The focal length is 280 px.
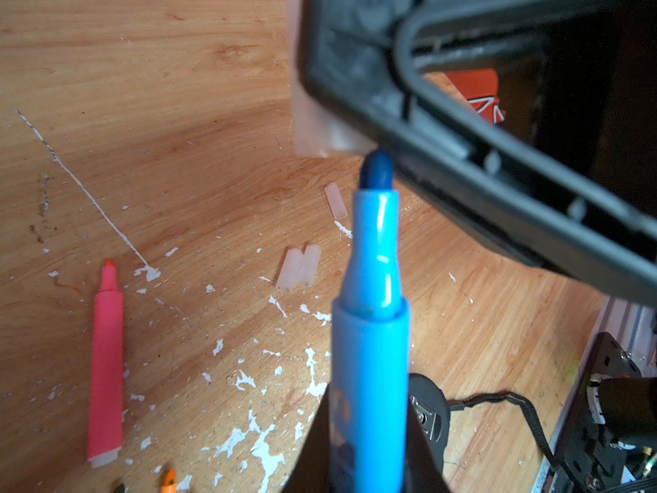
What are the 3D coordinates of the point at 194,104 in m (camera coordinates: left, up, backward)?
(0.141, 0.144, -0.313)

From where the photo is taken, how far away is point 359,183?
5.4cm

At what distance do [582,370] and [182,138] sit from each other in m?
0.525

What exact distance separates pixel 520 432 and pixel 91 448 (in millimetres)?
349

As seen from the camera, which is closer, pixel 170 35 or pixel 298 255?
pixel 298 255

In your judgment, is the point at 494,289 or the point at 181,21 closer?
the point at 494,289

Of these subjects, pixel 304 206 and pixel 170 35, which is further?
pixel 170 35

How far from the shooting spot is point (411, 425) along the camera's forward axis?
0.074 metres

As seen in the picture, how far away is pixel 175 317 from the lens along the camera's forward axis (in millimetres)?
231

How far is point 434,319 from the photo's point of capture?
0.947 feet

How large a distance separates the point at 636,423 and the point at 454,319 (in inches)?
8.02

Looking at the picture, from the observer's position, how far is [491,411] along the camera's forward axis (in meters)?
0.266

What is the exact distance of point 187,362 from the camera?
0.222 metres

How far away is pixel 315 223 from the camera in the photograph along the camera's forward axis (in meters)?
0.295

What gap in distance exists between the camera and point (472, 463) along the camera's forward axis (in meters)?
0.243

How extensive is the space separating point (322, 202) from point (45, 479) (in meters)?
0.262

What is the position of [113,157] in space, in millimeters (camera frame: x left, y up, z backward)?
(187, 74, -267)

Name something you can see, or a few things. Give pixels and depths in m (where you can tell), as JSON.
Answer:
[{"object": "blue pen", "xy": [370, 333]}, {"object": "pink pen", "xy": [105, 362], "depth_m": 0.201}]
